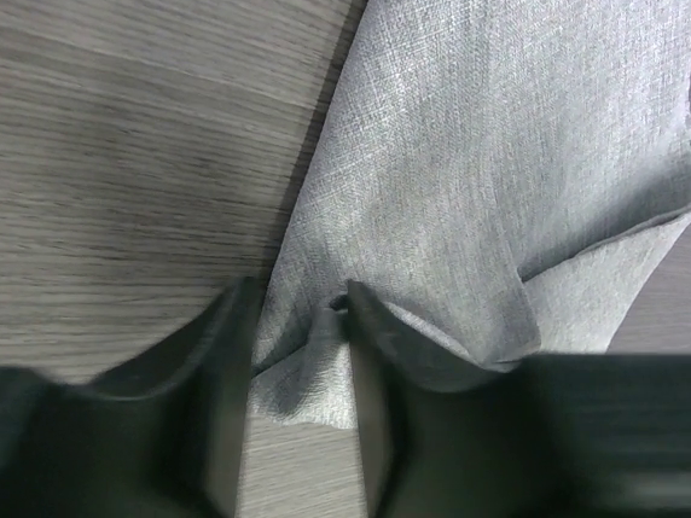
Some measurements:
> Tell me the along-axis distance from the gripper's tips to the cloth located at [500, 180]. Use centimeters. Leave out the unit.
5.5
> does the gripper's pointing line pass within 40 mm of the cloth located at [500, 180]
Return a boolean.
False
